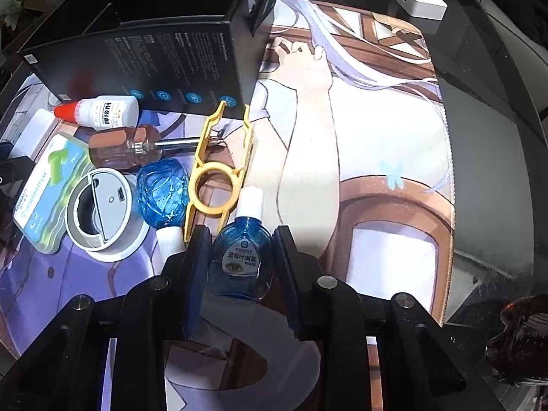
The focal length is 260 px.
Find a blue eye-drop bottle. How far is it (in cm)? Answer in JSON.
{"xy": [241, 253], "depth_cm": 11.0}
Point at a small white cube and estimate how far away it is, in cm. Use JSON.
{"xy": [420, 1], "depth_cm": 18.9}
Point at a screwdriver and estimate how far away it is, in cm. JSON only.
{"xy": [139, 149], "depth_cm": 13.8}
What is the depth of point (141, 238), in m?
0.139
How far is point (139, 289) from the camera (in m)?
0.072
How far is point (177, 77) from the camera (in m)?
0.138
